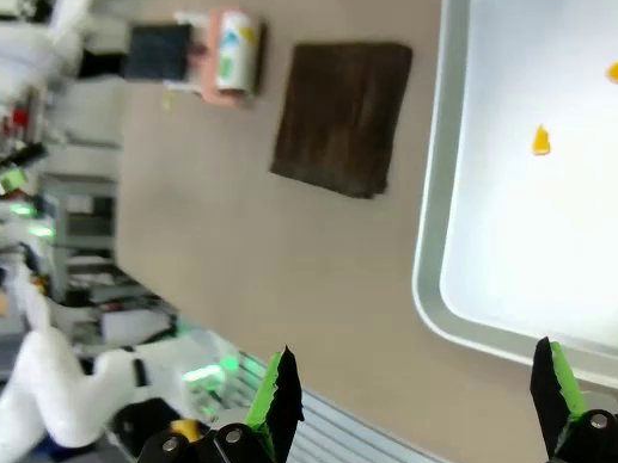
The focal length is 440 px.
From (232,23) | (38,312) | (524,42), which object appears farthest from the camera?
(38,312)

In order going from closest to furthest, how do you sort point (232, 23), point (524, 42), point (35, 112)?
point (524, 42), point (232, 23), point (35, 112)

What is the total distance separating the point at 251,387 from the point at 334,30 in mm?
653

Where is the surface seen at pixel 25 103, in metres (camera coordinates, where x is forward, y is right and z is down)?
(1.826, -1.447, -0.648)

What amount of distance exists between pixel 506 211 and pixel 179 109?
0.57 metres

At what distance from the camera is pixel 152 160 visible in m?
0.78

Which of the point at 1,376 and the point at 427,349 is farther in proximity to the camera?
the point at 1,376

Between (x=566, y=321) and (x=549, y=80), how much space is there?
197mm

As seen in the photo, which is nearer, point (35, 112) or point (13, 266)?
point (35, 112)

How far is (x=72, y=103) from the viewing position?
370.6 centimetres

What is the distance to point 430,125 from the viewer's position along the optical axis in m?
0.39

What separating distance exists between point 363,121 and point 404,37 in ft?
0.32

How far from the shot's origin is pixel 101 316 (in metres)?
2.13

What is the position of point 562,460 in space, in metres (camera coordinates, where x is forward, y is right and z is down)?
(0.069, 0.051, 0.047)

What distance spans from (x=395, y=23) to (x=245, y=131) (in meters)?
0.25

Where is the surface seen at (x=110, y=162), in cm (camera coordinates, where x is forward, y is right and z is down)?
(306.8, -151.5, -52.1)

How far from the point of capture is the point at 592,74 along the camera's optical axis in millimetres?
279

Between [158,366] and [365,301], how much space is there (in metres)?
0.53

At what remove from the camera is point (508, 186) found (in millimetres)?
335

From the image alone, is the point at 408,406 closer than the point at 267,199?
Yes

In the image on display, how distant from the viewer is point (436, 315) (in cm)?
36.3

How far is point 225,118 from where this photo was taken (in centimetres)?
60.9

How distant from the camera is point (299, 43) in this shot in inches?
19.78
